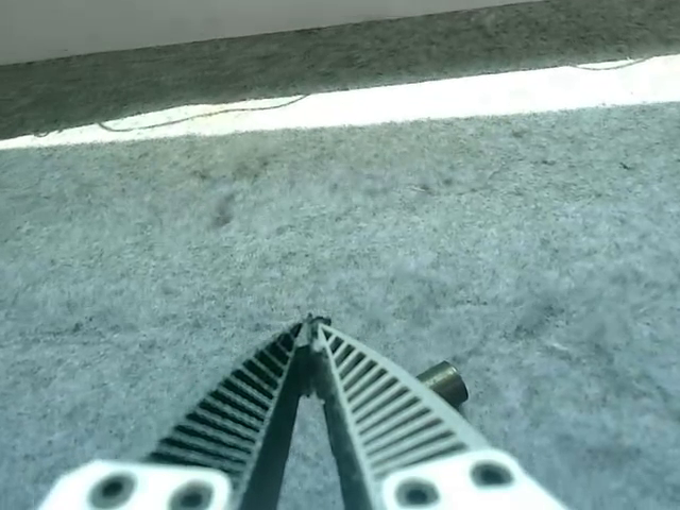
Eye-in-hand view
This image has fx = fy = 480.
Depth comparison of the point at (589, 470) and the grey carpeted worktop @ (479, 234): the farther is the grey carpeted worktop @ (479, 234).
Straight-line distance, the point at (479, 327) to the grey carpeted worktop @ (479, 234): 5.7cm.
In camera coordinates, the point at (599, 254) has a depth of 23.7cm.
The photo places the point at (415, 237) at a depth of 25.6cm.
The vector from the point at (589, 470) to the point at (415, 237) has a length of 12.9cm.
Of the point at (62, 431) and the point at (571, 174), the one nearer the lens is the point at (62, 431).
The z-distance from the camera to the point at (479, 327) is 21.8cm.
